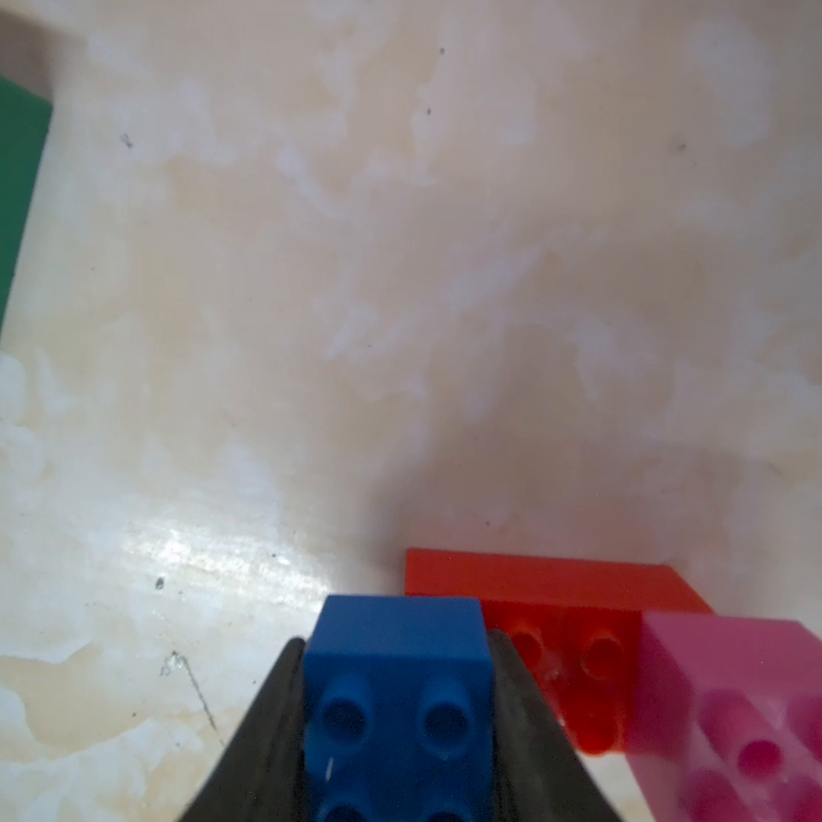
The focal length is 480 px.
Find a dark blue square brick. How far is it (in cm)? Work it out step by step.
Pixel: (399, 661)
Edge pixels: (307, 715), (491, 715)
Size in pixels = 491 - 307 = 184 px
Physical size: about 2.8 cm
Distance = focal length * physical size / size in pixels = 480 * 2.8 / 184 = 7.3 cm
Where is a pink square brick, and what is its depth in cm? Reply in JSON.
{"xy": [755, 750], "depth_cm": 7.2}
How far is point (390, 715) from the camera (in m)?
0.073
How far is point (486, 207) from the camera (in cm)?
9.9
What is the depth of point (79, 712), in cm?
12.1
